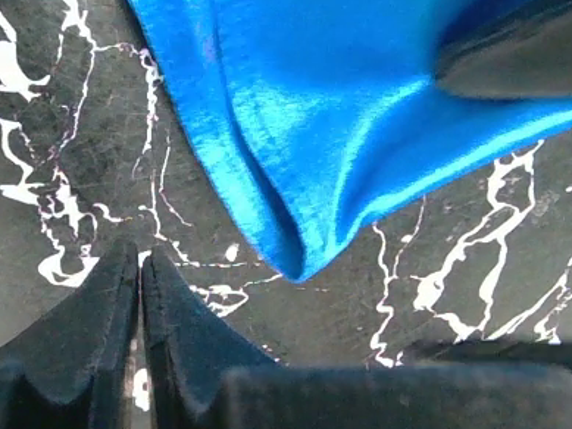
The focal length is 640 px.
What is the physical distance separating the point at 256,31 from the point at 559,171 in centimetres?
13.6

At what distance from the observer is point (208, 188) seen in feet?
0.54

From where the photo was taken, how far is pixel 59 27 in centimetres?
11.8

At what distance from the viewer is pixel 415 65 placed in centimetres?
15.8

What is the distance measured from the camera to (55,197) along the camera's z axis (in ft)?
0.48

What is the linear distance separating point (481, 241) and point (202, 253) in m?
0.11

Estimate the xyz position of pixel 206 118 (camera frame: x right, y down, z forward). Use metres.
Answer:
(-0.017, -0.021, 0.138)

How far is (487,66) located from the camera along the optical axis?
15.2cm

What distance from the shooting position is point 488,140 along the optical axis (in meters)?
0.17

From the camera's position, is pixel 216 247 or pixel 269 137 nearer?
pixel 269 137

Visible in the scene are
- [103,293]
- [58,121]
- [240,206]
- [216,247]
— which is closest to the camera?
[103,293]

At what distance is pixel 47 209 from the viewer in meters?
0.15

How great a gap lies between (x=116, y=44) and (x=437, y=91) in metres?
0.08

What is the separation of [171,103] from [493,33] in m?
0.07

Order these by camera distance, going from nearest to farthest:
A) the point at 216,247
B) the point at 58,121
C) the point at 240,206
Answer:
1. the point at 58,121
2. the point at 240,206
3. the point at 216,247

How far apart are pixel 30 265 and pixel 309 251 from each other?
0.07 metres

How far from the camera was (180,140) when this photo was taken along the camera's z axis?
151 mm

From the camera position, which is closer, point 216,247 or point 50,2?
point 50,2

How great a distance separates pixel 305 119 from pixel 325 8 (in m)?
0.03

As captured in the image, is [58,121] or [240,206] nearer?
[58,121]

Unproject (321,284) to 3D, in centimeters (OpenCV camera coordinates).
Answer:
(1.0, 2.3, 21.8)

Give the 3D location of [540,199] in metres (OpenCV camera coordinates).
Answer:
(0.083, -0.006, 0.236)

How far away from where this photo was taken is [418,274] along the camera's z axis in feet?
0.78
